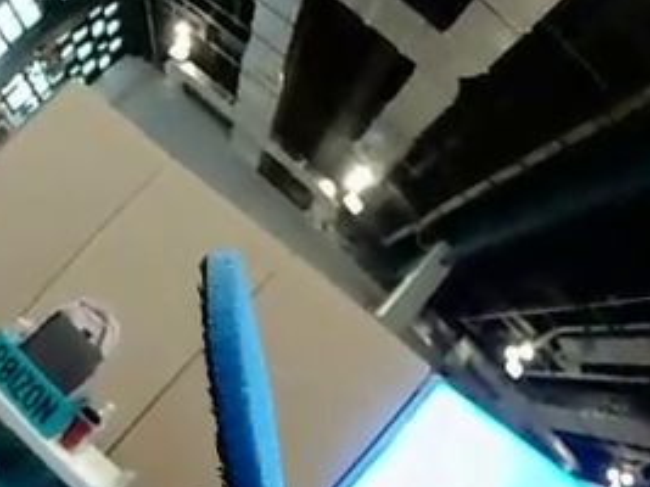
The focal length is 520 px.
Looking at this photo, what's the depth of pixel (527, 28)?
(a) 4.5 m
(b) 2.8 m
(a)
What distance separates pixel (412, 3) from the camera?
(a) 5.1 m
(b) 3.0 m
(a)
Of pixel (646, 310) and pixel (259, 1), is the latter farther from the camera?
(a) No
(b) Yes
(b)
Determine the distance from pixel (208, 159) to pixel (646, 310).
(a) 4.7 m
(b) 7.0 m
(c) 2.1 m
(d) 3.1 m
(b)
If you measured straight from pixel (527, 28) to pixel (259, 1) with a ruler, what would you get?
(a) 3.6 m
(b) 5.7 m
(a)
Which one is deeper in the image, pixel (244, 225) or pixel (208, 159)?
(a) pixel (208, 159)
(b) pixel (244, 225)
(a)
